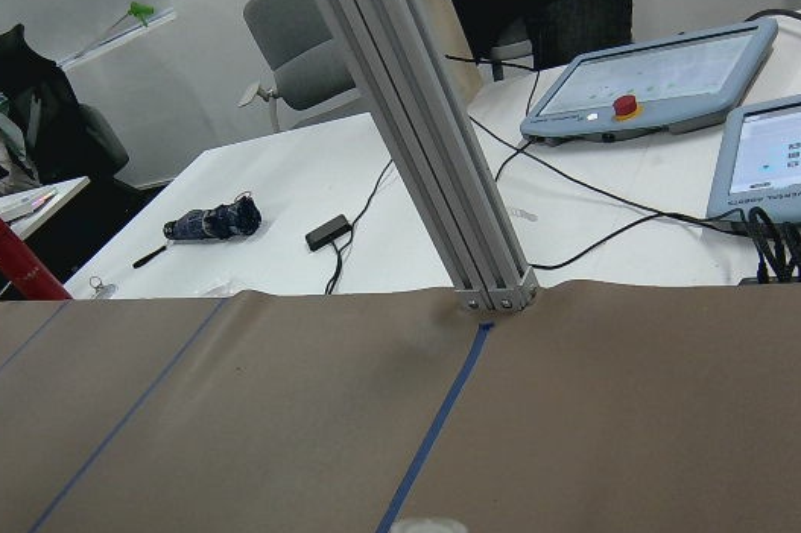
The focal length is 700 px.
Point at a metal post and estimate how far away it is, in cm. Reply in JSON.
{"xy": [373, 14], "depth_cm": 46.8}
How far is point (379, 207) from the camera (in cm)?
112.4
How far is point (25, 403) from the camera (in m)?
0.941
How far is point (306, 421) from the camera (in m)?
0.637
